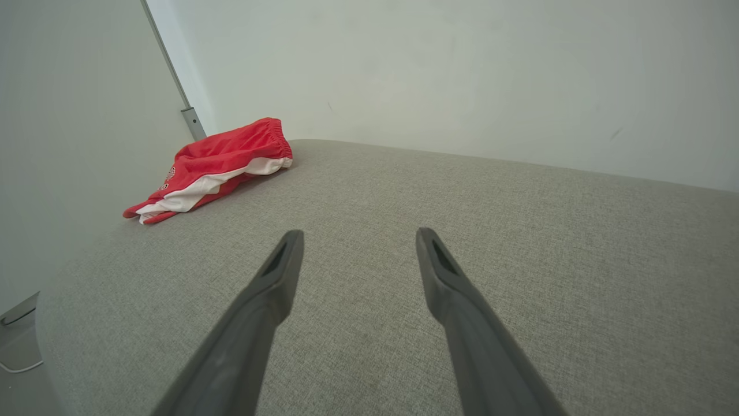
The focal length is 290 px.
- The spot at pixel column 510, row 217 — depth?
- It's about 0.250 m away.
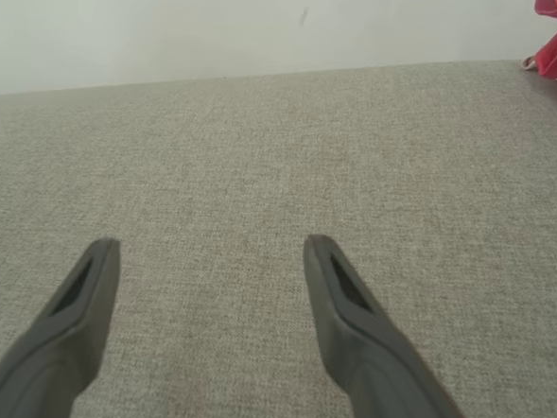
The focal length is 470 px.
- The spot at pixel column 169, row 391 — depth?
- It's about 0.139 m away.
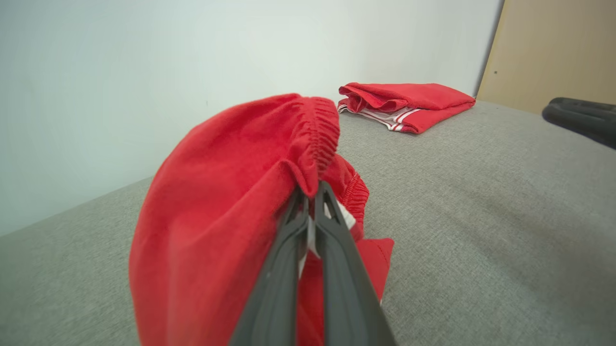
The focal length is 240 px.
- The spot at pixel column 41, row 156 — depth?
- It's about 0.349 m away.
